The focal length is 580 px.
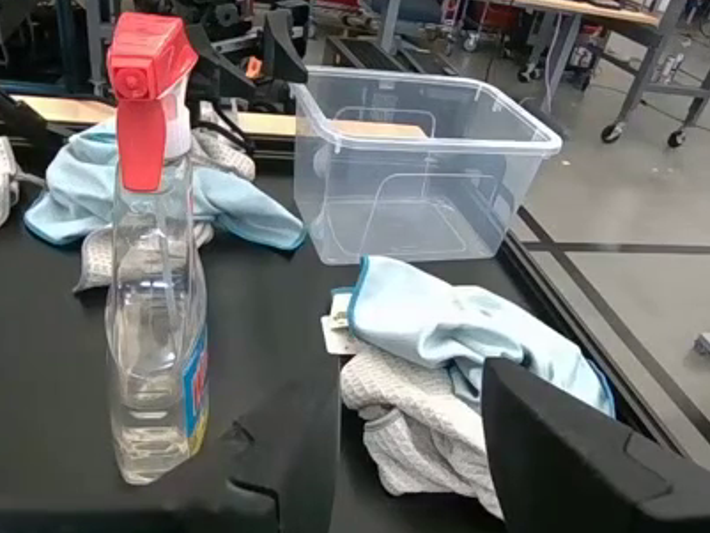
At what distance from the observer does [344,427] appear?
0.42 metres

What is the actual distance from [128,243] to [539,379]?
9.36 inches

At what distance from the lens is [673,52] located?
3.49 m

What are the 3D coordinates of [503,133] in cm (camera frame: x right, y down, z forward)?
(16.9, -15.0, 65.0)

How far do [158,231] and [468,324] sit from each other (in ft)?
0.73

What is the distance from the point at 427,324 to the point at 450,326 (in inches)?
0.64

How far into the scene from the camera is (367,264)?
0.49 m

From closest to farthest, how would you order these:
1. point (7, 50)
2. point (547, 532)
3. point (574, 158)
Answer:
1. point (547, 532)
2. point (7, 50)
3. point (574, 158)

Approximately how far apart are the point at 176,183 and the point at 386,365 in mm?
204

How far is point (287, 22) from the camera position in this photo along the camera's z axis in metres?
0.53

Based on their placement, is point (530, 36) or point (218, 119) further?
point (530, 36)

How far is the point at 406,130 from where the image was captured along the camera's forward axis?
694mm

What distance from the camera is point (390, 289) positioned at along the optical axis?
47.4cm

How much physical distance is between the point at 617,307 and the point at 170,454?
2.12 meters

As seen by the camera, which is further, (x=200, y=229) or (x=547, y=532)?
(x=200, y=229)

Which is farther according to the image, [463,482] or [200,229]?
[200,229]

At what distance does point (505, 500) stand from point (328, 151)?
17.25 inches

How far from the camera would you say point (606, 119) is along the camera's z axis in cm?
396.9

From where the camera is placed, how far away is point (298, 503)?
0.222 ft

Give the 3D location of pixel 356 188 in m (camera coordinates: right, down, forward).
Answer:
(0.002, -0.072, 0.532)

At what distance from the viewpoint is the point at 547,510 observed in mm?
75

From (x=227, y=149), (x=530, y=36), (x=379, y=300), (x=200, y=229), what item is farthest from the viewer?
(x=530, y=36)

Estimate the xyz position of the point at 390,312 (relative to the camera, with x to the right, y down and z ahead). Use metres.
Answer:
(0.028, 0.036, 0.447)
